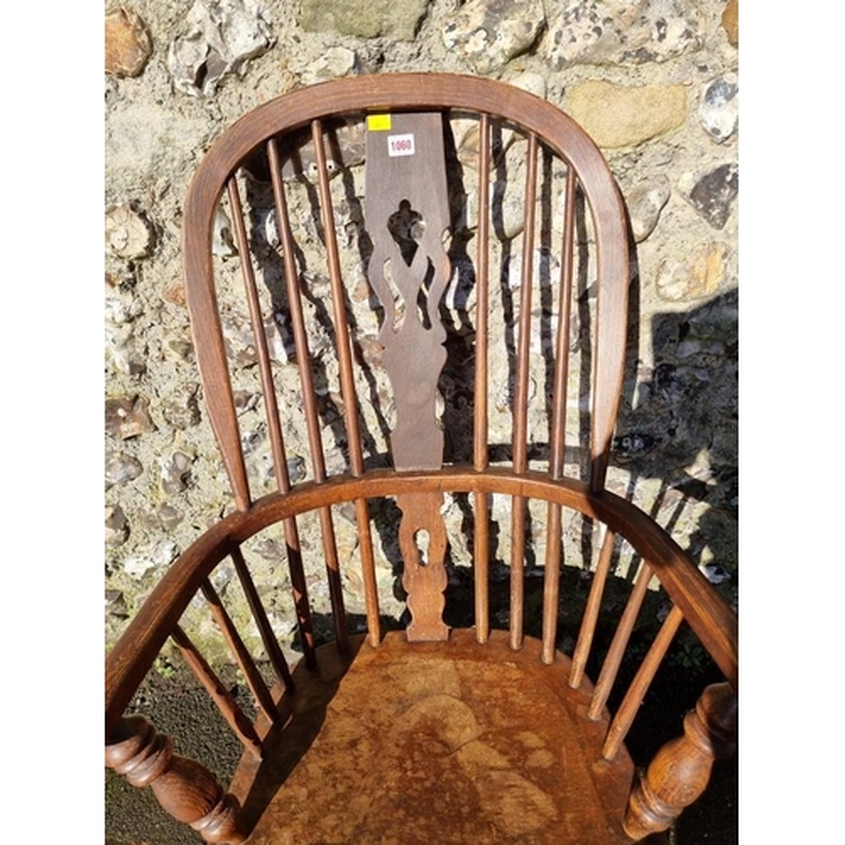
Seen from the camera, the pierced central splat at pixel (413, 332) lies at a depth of 136 cm.
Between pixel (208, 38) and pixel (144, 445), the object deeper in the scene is pixel (144, 445).
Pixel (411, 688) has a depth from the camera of 139 cm.
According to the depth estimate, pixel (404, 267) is 134 cm from the camera.
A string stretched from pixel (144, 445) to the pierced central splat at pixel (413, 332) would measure 44 cm.
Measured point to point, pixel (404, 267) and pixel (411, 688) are 51 cm apart.
